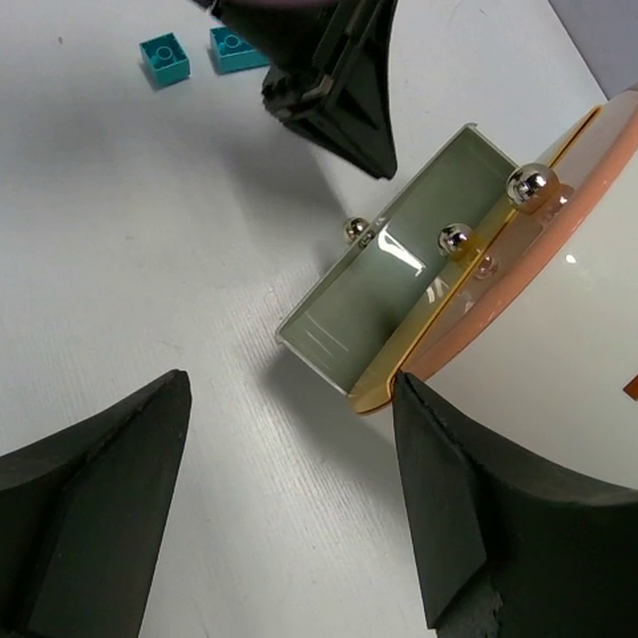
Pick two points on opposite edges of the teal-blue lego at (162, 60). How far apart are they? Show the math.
True size ~ 3.5 cm
Opposite edges: (148, 67), (183, 52)
Size in the image = sqrt((183 - 148)**2 + (67 - 52)**2) = 38 px
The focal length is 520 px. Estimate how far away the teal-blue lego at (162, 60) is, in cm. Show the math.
Distance from the camera = focal length * true size / size in the image = 520 * 3.5 / 38 = 47.9 cm
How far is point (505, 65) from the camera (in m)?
0.523
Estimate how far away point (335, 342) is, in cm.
33.1
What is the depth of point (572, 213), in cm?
19.8
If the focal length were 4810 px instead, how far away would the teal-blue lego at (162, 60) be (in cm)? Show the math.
Distance from the camera = focal length * true size / size in the image = 4810 * 3.5 / 38 = 443.0 cm
